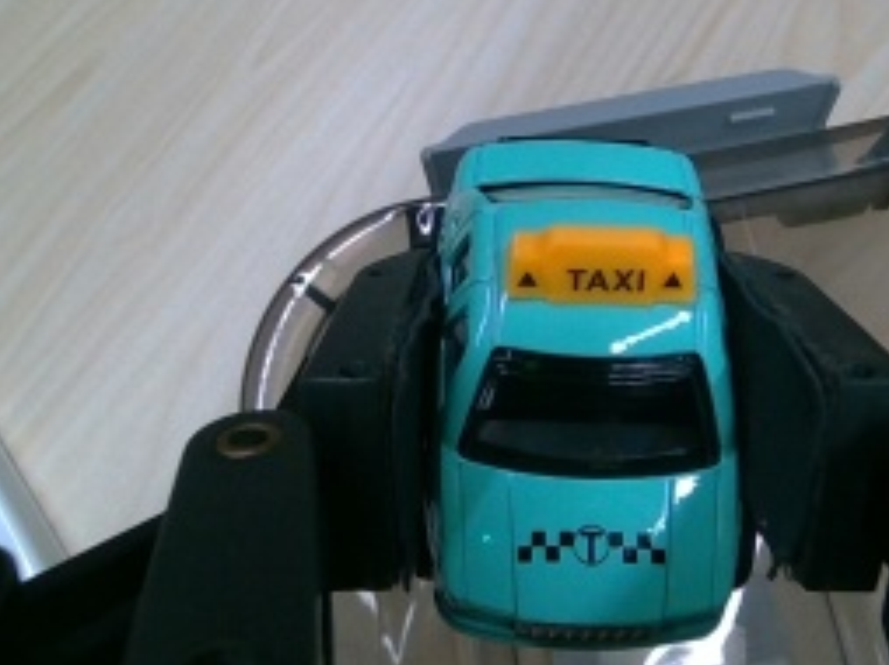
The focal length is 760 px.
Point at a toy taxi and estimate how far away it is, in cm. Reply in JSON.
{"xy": [579, 411], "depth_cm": 8.8}
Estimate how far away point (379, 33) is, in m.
0.29
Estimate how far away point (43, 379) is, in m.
0.26
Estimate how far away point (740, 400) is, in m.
0.09
